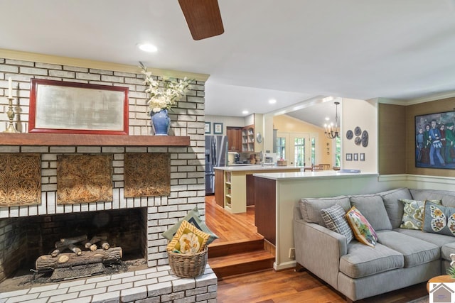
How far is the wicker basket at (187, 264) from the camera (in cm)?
212.5
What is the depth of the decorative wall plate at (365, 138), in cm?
386.1
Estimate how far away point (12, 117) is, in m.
1.957
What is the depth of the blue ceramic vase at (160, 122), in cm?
230.3
